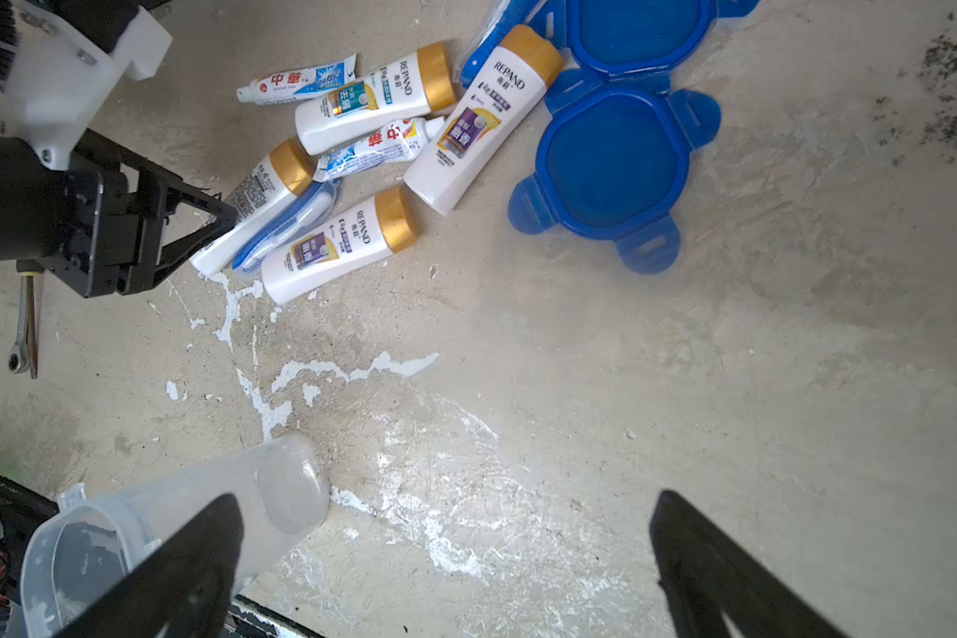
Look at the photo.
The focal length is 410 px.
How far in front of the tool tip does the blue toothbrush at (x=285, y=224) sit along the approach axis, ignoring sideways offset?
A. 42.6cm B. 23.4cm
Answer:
B.
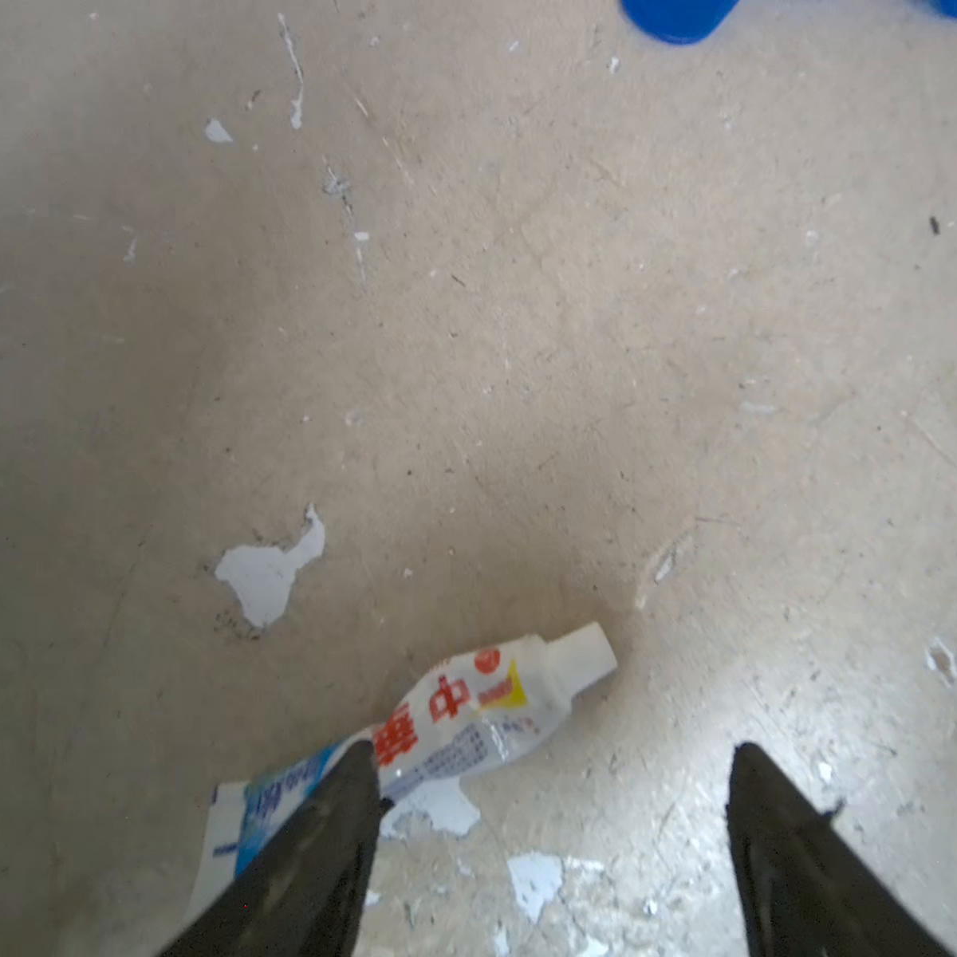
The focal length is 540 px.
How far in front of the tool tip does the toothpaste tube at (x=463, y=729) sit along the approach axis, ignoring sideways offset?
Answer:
2.3cm
